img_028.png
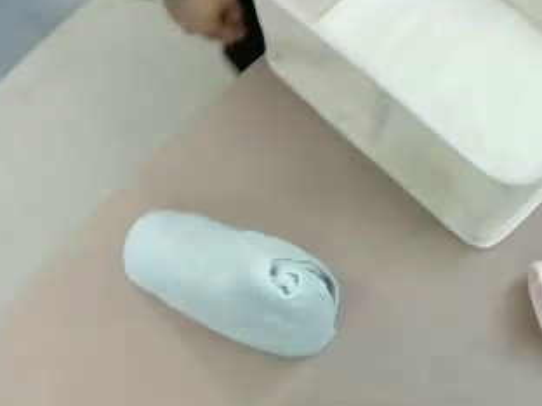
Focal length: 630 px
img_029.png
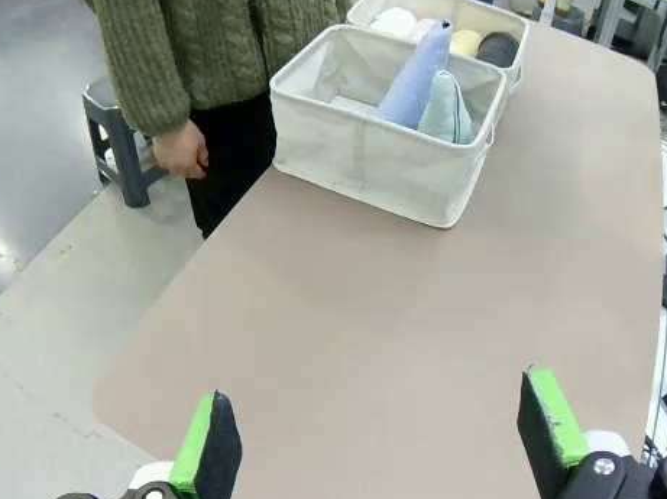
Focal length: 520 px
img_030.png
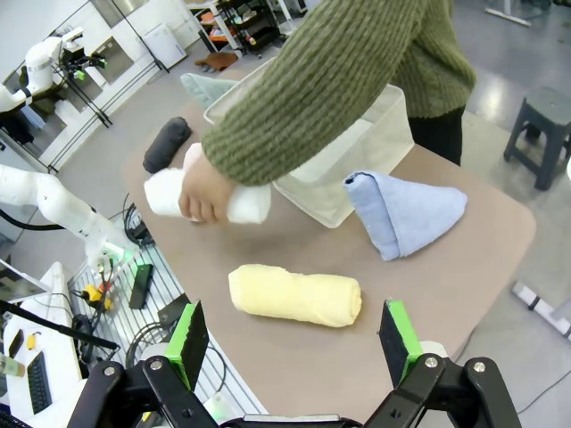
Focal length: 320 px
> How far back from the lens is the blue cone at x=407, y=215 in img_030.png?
48.4 cm.
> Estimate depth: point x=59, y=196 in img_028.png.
157.9 cm.
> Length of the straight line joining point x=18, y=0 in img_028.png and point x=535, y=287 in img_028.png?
185.5 cm.
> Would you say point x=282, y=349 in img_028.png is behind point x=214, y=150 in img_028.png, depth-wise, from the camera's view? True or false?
False.
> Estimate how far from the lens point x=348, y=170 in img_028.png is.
54.3 cm.
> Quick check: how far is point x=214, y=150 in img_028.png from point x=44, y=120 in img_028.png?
125.3 cm.
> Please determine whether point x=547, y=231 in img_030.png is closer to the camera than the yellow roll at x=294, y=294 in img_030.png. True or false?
False.
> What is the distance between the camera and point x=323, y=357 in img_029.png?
57.0 cm.
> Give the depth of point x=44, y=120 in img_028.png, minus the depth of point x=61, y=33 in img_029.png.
-107.9 cm.
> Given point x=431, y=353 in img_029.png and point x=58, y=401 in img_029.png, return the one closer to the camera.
Point x=431, y=353 in img_029.png.
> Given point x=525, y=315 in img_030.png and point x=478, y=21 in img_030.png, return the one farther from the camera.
Point x=478, y=21 in img_030.png.
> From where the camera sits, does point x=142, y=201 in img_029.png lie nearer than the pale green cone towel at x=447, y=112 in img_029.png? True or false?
False.
